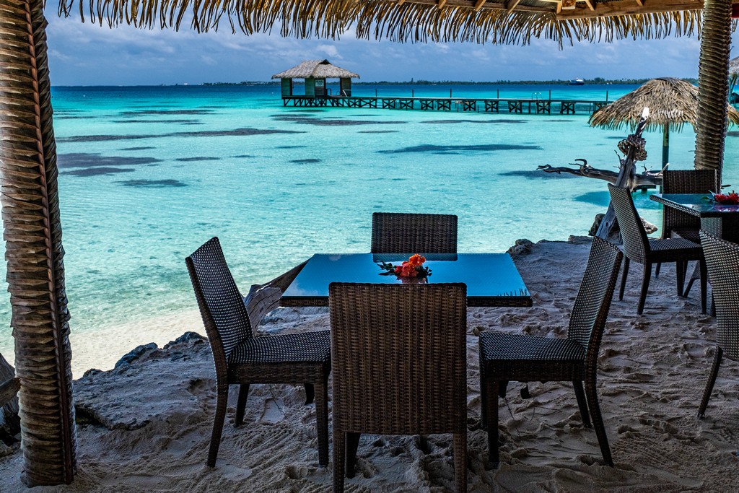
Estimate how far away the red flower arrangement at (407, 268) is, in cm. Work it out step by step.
Edge pixels: (380, 274), (424, 263)
Real size: about 18.1 cm
Apparent size = sqrt((424 - 380)^2 + (274 - 263)^2) = 45 px
Focal length: about 710 px
Depth = focal length * real size / apparent size = 710 * 18.1 / 45 = 285.6 cm
